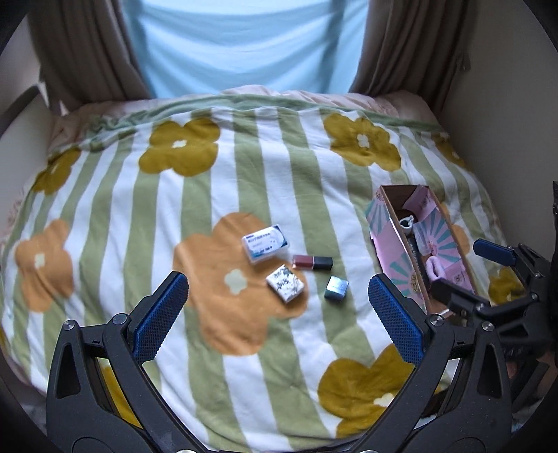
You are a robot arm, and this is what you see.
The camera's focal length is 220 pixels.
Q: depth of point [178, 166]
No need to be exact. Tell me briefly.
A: The estimated depth of point [178, 166] from the camera is 52 cm.
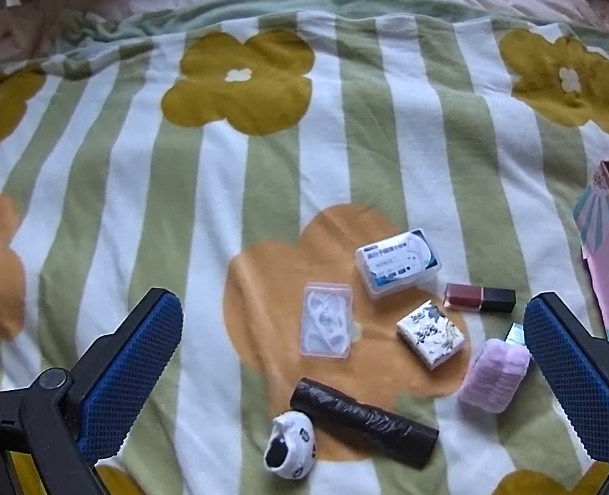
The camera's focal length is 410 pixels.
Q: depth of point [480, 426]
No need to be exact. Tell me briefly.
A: The estimated depth of point [480, 426] from the camera is 37 cm.
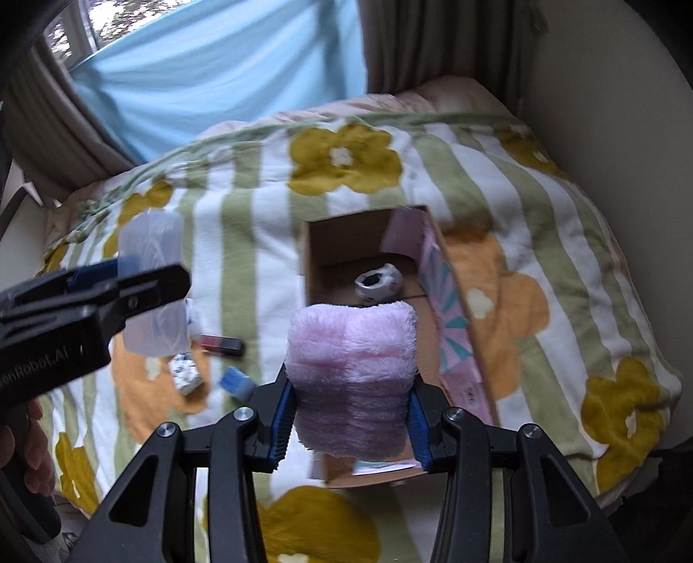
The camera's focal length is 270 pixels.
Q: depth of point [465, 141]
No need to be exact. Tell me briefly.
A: The estimated depth of point [465, 141] from the camera is 56 cm.
